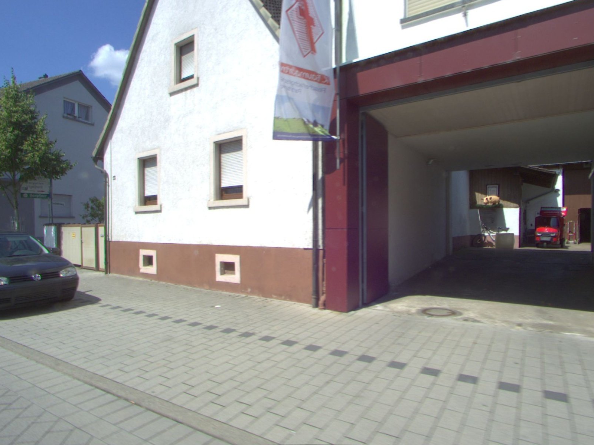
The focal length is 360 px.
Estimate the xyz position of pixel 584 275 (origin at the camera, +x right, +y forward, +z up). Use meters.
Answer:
(7.55, 9.31, -1.34)

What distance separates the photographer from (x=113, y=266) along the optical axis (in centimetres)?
1112

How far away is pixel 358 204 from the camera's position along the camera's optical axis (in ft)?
21.1

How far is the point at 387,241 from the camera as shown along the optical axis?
758cm

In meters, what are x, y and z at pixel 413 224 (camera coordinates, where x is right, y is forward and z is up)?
(3.19, 9.84, -0.06)

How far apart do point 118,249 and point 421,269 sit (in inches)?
353

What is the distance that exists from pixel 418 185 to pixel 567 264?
18.5 feet

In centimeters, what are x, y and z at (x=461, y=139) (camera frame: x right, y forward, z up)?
(399, 875, 192)

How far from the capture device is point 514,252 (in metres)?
14.5

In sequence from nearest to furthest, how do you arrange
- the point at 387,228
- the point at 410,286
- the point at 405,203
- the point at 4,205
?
the point at 387,228, the point at 410,286, the point at 405,203, the point at 4,205

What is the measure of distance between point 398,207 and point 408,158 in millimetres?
1525

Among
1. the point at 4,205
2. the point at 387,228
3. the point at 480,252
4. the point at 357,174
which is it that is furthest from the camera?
the point at 4,205

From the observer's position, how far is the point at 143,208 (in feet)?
32.9

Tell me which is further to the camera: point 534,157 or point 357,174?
point 534,157

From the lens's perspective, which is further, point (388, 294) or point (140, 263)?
point (140, 263)

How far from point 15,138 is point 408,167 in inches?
544

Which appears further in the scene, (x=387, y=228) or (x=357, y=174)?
(x=387, y=228)

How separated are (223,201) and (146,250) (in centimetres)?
337

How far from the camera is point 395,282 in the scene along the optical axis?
26.2 feet

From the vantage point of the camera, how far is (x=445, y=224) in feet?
44.6

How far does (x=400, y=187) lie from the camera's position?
29.0ft

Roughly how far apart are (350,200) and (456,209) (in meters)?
10.8

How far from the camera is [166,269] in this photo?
9.42m
